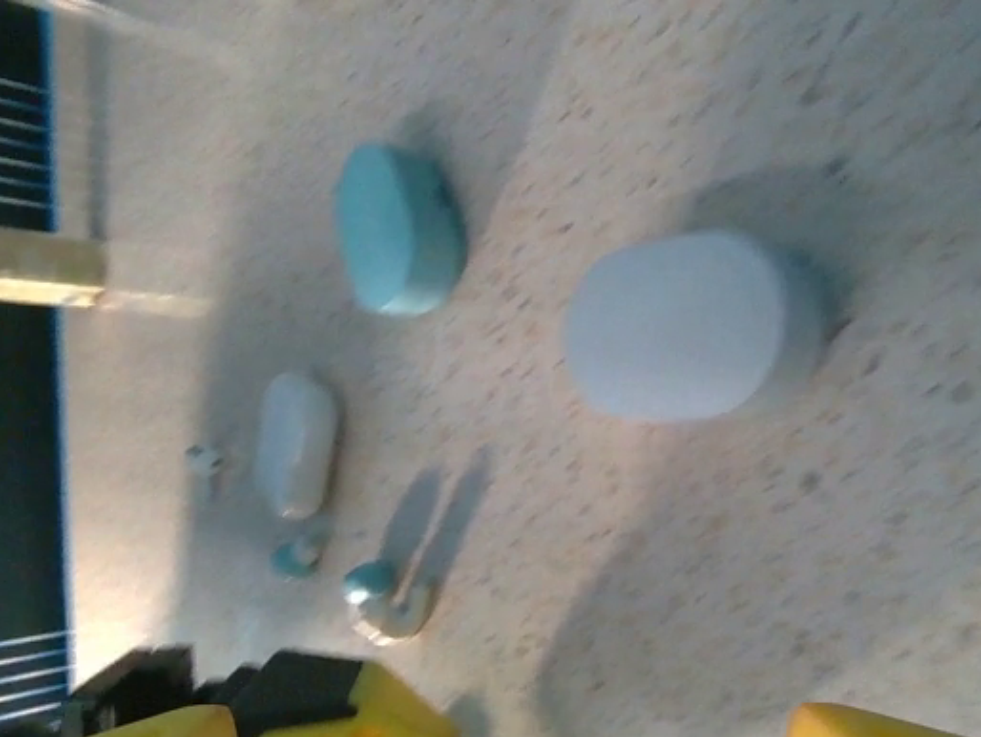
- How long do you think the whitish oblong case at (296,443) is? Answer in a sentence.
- A ruler laid along the whitish oblong case at (296,443) would read about 61 millimetres.
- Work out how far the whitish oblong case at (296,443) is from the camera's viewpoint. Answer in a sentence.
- The photo places the whitish oblong case at (296,443) at a depth of 306 millimetres.
